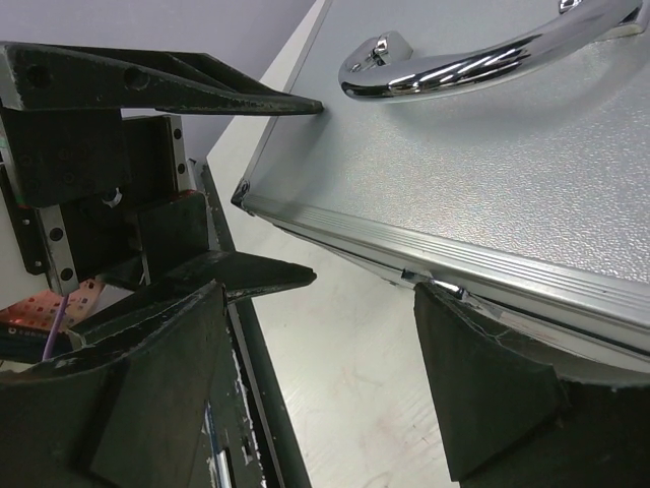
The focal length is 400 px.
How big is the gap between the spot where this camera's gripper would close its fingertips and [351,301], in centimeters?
20.6

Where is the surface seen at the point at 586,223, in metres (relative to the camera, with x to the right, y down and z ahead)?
(0.063, -0.005, 0.095)

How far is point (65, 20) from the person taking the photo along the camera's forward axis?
1.940ft

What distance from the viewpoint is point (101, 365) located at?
73 mm

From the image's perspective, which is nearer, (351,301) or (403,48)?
(403,48)

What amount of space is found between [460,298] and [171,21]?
701 mm

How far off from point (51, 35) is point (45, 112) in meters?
0.601

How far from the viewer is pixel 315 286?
39.3 cm

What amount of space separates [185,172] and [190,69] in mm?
66

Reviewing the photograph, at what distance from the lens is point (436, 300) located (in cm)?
12.3

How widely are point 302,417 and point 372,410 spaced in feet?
0.253

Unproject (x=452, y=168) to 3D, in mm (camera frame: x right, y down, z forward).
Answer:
(42, -25, 129)

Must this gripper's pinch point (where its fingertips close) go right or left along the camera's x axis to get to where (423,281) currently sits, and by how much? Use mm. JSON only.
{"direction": "right", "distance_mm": 37}

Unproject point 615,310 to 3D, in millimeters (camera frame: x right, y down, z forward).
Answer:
(63, 14, 85)

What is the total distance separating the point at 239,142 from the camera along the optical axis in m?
0.647

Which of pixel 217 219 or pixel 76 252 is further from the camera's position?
pixel 217 219

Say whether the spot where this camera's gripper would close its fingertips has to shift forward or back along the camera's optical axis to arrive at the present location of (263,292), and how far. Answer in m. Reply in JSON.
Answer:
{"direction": "forward", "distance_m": 0.062}

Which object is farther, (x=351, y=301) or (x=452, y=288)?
(x=351, y=301)

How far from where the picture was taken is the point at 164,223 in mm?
220

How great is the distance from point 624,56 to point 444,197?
5.8cm

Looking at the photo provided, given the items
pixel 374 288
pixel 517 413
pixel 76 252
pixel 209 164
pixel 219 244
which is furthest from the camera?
pixel 209 164

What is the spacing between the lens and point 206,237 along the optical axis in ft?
0.829

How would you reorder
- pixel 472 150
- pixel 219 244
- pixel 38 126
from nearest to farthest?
1. pixel 472 150
2. pixel 38 126
3. pixel 219 244

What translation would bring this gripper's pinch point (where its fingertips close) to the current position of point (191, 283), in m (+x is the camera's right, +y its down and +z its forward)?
(-0.069, 0.003, 0.062)

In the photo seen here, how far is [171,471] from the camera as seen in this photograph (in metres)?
0.096

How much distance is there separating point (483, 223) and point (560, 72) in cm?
4.9

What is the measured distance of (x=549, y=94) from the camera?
0.113 meters
